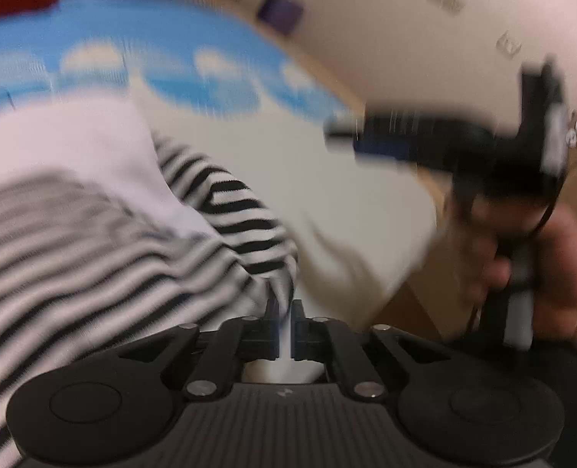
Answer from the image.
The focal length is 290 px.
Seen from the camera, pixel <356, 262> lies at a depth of 16.4 inches.
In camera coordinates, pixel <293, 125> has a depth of 22.6 inches.
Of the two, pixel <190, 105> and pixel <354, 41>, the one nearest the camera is pixel <190, 105>.
